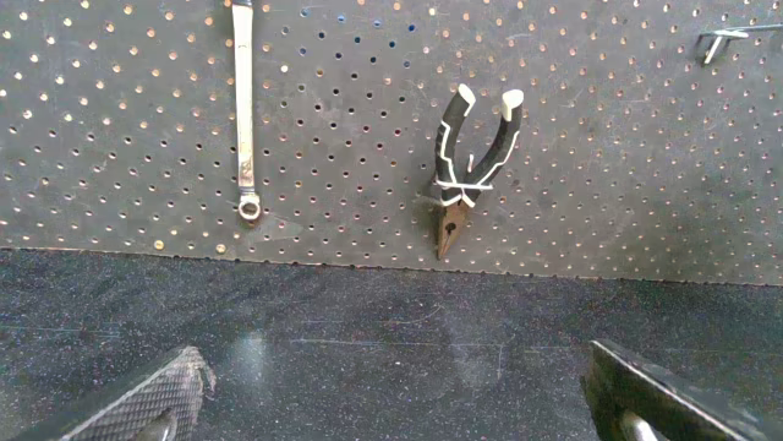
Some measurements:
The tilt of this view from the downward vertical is 60 degrees.
